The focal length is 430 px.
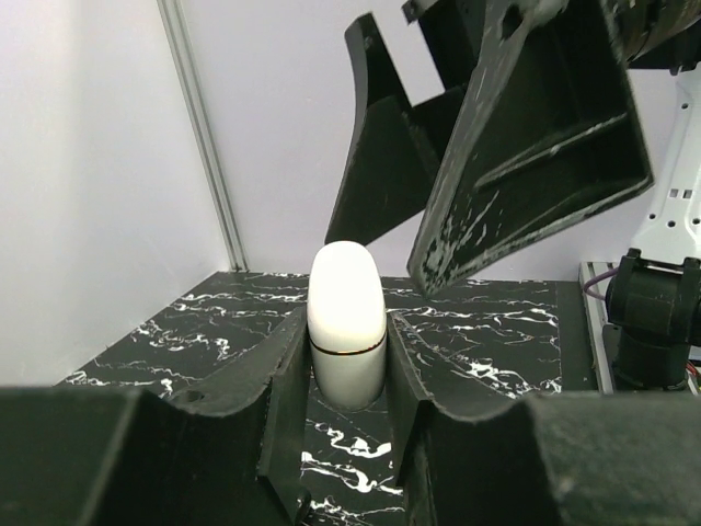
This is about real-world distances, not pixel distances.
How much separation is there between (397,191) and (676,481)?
200 millimetres

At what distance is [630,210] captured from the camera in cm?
69.7

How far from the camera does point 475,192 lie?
128 mm

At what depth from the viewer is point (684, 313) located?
15.13 inches

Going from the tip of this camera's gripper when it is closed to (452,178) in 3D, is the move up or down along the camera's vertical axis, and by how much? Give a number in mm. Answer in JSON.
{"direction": "up", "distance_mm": 45}

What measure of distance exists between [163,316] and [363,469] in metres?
0.544

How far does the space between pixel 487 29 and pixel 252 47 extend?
30.92 inches

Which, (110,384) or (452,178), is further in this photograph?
(110,384)

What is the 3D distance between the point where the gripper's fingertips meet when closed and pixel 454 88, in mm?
127

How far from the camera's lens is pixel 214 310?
0.798 meters

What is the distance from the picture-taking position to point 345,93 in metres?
0.770

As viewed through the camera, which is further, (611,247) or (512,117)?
(611,247)

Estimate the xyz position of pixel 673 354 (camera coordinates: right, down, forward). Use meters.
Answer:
(0.326, 0.089, 0.428)

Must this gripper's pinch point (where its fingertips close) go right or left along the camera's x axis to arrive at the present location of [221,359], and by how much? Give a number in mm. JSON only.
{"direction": "left", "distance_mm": 195}

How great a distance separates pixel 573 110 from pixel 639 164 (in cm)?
2.6

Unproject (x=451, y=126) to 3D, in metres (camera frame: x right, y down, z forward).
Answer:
(0.049, -0.070, 0.211)

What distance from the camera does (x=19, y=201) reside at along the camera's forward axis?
595 millimetres

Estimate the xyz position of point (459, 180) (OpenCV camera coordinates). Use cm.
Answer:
(3.2, -2.6, 12.6)

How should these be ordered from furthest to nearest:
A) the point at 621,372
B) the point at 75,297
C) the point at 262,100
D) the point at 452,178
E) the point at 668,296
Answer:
1. the point at 262,100
2. the point at 75,297
3. the point at 621,372
4. the point at 668,296
5. the point at 452,178

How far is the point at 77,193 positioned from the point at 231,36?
40.2 centimetres

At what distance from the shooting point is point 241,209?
0.967 m

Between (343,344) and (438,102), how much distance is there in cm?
14.7

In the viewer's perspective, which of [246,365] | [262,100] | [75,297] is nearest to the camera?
[246,365]

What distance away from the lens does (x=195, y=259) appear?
922 millimetres

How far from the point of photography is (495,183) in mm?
130

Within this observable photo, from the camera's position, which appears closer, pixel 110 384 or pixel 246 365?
pixel 246 365

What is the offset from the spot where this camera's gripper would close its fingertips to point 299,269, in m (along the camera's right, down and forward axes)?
(-0.111, -0.015, 0.775)
